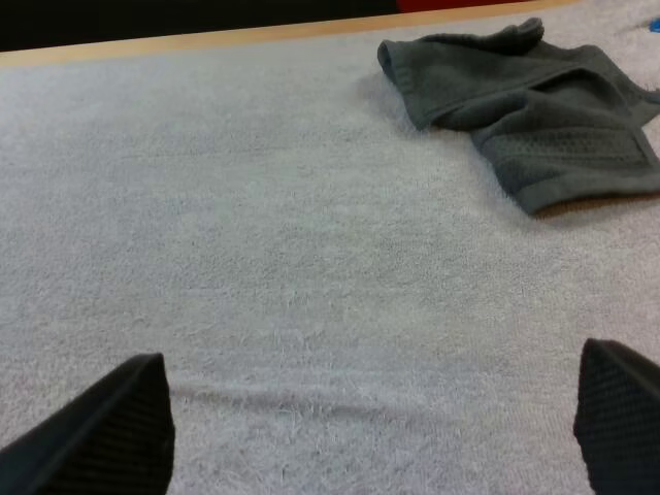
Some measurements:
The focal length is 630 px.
Please verify whether the lens is less than 200 millimetres from the surface at (x=638, y=277). (Y/N)
N.

Taking the surface at (x=324, y=425) as the reference, how far behind it is the crumpled towel at (x=526, y=114) in depth? Measure in mm. A rough figure will do. Spell it out.
One hundred four millimetres.

How much distance separates the camera from the surface at (x=443, y=108)? Measure in mm. A rough figure will do. Spell it out.
Five hundred twenty-two millimetres.

Which is at a greater distance from the camera, the surface at (x=571, y=43) or the surface at (x=302, y=422)?
The surface at (x=571, y=43).

How far is it from the crumpled towel at (x=526, y=114) over to the surface at (x=443, y=108)? Measure in mm. A rough figure will do. Spell it out.
Seventy-nine millimetres.

